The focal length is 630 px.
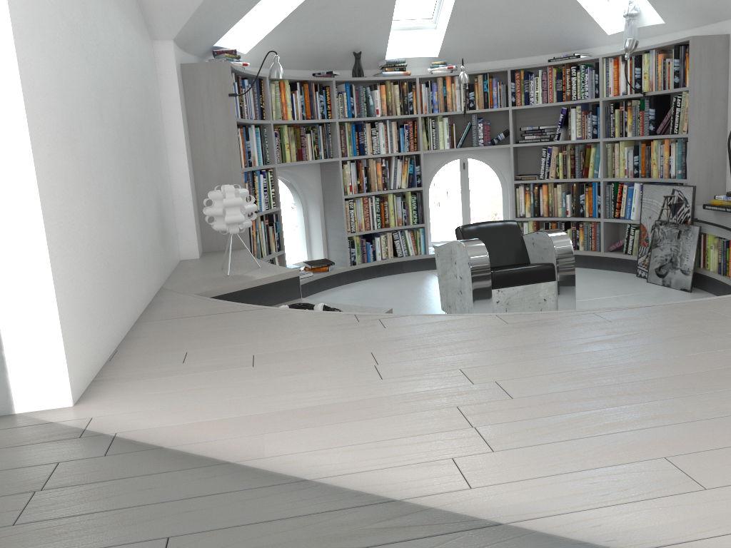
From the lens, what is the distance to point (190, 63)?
14.7ft

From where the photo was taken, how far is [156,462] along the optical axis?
1.50 m

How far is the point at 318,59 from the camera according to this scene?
6.26 m

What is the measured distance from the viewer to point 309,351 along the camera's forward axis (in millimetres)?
2230

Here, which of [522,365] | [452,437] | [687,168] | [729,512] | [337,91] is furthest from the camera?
[337,91]

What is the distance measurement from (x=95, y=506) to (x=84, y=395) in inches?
28.3

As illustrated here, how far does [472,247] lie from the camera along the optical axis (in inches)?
176

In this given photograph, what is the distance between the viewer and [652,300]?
16.6 feet

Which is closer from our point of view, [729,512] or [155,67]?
[729,512]

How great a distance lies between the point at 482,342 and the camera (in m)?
2.18

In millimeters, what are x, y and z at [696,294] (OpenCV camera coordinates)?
(2684, 319, 5133)

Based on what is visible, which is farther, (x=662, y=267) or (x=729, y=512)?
(x=662, y=267)

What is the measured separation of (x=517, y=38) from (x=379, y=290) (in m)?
2.92

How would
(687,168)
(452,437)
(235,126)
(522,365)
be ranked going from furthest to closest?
(687,168) → (235,126) → (522,365) → (452,437)

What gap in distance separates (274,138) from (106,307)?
11.6 feet

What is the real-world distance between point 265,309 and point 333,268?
11.8 feet

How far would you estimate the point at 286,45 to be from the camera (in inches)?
228

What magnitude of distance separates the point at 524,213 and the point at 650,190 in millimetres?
1338

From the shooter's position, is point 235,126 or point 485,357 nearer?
point 485,357

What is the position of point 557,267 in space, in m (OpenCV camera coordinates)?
(1.39, 0.09, 4.58)

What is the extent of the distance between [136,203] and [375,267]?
3.77 metres

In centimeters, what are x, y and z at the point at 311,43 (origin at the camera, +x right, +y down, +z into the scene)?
(-51, -200, 599)

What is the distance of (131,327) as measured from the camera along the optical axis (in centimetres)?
274
